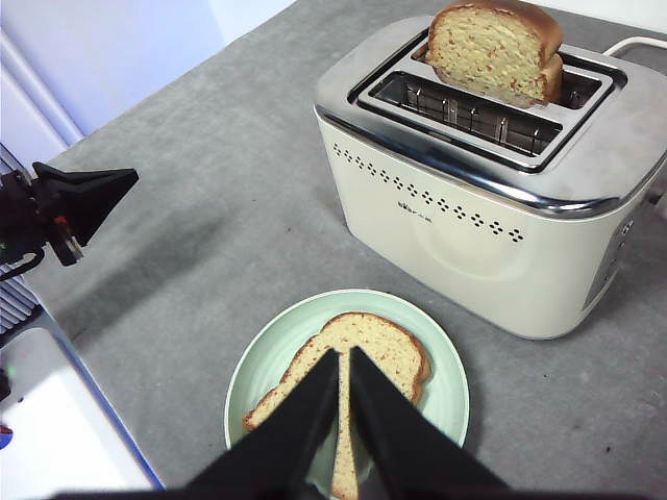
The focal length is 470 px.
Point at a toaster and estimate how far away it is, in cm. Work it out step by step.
Pixel: (459, 220)
Edge pixels: (329, 162), (644, 194)
Size in the image = √((644 − 329)² + (194 − 162)²) = 317 px
Physical size ≈ 23.3 cm
Depth = focal length × physical size ÷ size in the image = 470 × 23.3 ÷ 317 = 34.5 cm
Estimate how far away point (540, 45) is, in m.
0.318
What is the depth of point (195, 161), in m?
0.653
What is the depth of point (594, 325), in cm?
40.8
